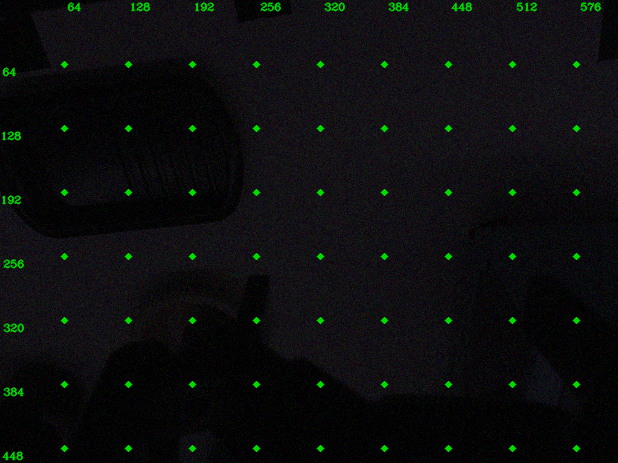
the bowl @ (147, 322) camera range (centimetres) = 55.4
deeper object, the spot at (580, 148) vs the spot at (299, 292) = spot at (299, 292)
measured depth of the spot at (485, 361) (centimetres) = 52.8
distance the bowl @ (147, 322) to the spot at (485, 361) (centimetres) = 38.9
